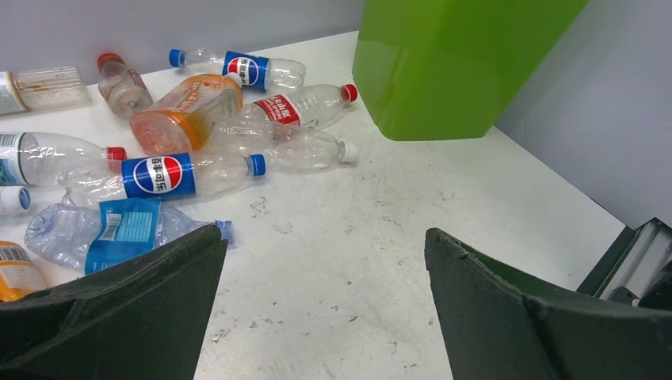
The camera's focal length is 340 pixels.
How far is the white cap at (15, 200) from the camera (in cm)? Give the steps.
Real size ~ 3.0 cm
Opposite edges: (15, 186), (15, 213)
Size in the image = 213 - 186 = 27 px
Distance from the camera = focal length * real size / size in the image = 340 * 3.0 / 27 = 37.8 cm
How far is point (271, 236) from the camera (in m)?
0.445
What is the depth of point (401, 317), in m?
0.409
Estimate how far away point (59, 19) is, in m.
0.482
